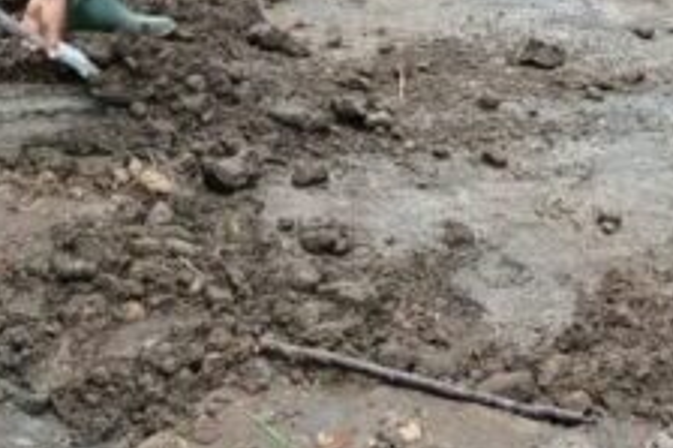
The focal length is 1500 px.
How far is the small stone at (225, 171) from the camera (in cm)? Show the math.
Opposite edges: (199, 175), (260, 171)
Physical span ≈ 12.8 cm
Span in the image = √((260 - 199)² + (175 - 171)²) = 61 px
Distance from the camera = focal length × physical span / span in the image = 1500 × 12.8 / 61 = 314.8 cm
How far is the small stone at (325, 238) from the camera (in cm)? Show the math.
Opposite edges: (297, 239), (352, 239)
Physical span ≈ 10.9 cm
Span in the image = 352 - 297 = 55 px
Distance from the camera = focal length × physical span / span in the image = 1500 × 10.9 / 55 = 297.3 cm
